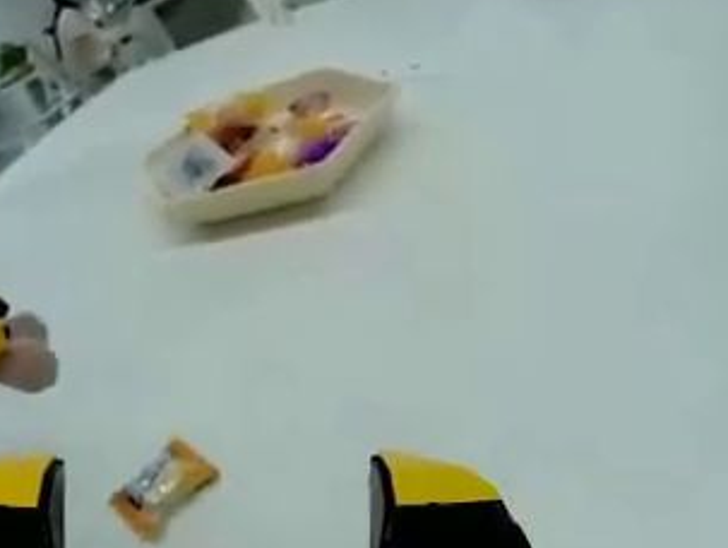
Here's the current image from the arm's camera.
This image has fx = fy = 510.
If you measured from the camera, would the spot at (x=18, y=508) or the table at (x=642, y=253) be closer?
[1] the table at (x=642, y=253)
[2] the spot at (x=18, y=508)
[2] the spot at (x=18, y=508)
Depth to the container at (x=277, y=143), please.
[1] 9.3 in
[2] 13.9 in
[2] 13.9 in
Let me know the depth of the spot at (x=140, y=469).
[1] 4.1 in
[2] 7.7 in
[2] 7.7 in
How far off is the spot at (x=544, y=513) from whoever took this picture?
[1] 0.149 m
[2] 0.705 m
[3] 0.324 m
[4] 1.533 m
[1] 0.149 m
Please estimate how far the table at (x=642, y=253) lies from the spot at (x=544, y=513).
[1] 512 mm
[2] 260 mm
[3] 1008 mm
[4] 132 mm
[4] 132 mm
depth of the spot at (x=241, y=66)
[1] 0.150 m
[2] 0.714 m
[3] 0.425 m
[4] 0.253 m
[2] 0.714 m
